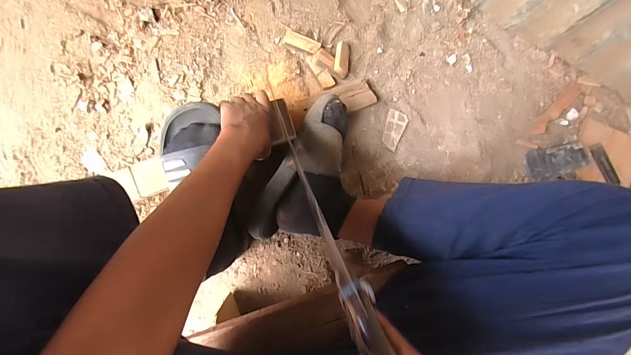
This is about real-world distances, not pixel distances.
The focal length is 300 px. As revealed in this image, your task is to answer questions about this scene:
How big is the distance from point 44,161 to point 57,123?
2.90 inches

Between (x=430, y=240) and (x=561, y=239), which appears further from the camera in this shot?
(x=430, y=240)

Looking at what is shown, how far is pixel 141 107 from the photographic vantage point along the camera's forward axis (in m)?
0.549

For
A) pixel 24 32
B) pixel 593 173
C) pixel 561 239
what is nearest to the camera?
pixel 561 239

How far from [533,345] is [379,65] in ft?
1.654

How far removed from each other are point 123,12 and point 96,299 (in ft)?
1.936

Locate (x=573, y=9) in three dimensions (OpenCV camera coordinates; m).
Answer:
(0.454, -0.296, 0.523)

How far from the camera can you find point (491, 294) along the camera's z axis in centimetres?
32.5

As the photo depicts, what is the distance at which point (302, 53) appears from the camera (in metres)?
0.580

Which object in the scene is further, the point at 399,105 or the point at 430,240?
the point at 399,105

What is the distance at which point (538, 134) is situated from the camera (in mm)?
611

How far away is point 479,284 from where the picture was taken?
1.095 ft

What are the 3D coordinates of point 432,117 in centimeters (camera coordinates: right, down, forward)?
(23.7, -12.2, 60.4)

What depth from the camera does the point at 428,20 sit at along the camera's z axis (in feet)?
2.033

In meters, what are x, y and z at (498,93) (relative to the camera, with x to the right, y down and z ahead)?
(0.380, -0.173, 0.616)

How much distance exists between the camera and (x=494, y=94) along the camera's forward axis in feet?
2.019

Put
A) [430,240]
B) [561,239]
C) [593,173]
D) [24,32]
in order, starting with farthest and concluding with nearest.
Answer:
[593,173]
[24,32]
[430,240]
[561,239]

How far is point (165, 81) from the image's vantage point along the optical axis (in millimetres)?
545

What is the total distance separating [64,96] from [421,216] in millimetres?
652

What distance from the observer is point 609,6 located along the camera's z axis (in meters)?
0.499

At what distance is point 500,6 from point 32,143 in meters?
0.920

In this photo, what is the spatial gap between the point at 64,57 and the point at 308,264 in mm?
583

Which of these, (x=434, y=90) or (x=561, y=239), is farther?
(x=434, y=90)
